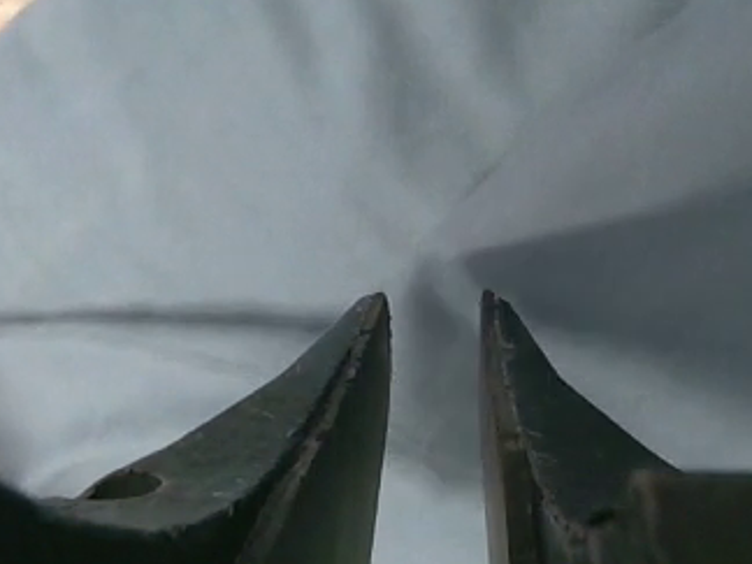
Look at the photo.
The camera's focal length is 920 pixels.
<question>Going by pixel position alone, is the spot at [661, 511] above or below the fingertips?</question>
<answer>below</answer>
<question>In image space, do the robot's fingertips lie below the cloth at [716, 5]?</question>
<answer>yes</answer>
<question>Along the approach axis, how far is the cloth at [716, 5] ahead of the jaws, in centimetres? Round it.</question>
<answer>2 cm</answer>
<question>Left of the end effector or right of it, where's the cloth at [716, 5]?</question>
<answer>right</answer>
